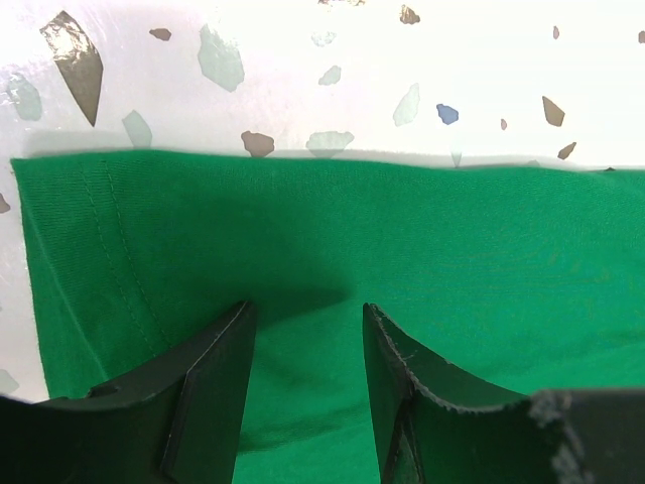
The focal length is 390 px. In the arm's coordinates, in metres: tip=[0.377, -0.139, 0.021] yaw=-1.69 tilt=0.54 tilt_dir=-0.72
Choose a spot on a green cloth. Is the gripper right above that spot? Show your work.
Green cloth: at (509, 267)
Where the gripper would land: (301, 299)
Offset right in the picture ≈ 0.105 m
Offset up in the picture ≈ -0.004 m
Picture right, in the arm's axes = (cos(yaw), sin(yaw)) = (cos(-1.69), sin(-1.69)) = (-0.119, -0.993)
Picture up, in the arm's axes = (-sin(yaw), cos(yaw)) = (0.993, -0.119)
Move = offset right × picture right + offset up × picture up = 0.105 × (-0.119, -0.993) + (-0.004) × (0.993, -0.119) = (-0.016, -0.104) m
New position = tip + move = (0.377, -0.139) + (-0.016, -0.104) = (0.361, -0.243) m
Distance to move = √((-0.016)² + (-0.104)²) = 0.105 m
Lined up (within 0.02 m)? 0.105 ≥ 0.02, so no
